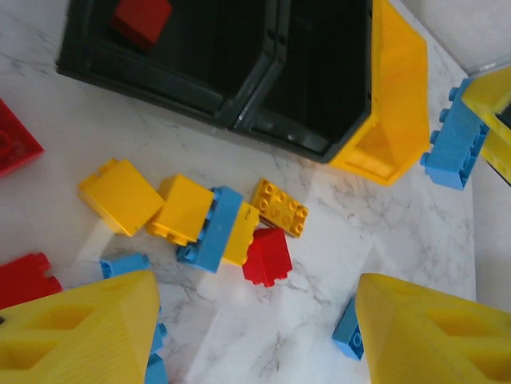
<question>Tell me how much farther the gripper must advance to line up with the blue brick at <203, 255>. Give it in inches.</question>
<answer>4.0 inches</answer>
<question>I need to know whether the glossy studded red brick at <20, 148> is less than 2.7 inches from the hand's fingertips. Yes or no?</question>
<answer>no</answer>
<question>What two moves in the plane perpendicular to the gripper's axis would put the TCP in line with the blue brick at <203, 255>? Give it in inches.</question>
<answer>1.5 inches to the left, 3.0 inches down</answer>
